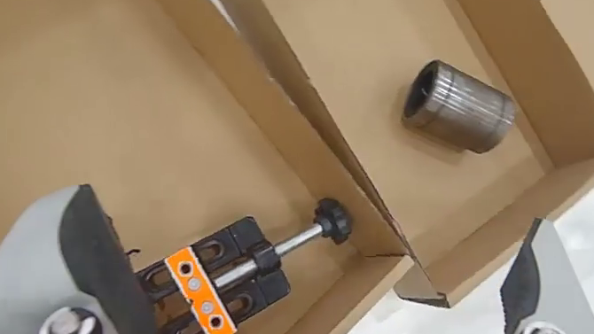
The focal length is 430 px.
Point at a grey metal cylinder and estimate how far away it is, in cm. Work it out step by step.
Location: (465, 112)
Edges: (410, 88), (508, 129)
Span in pixels = √((508 - 410)² + (129 - 88)²) = 106 px
Actual span ≈ 8.2 cm
Distance from the camera = focal length · actual span / span in pixels = 430 · 8.2 / 106 = 33.3 cm
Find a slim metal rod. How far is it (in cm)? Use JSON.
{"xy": [311, 233], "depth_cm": 28.4}
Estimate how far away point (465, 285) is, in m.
0.268
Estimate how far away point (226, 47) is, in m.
0.270
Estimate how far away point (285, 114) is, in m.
0.268
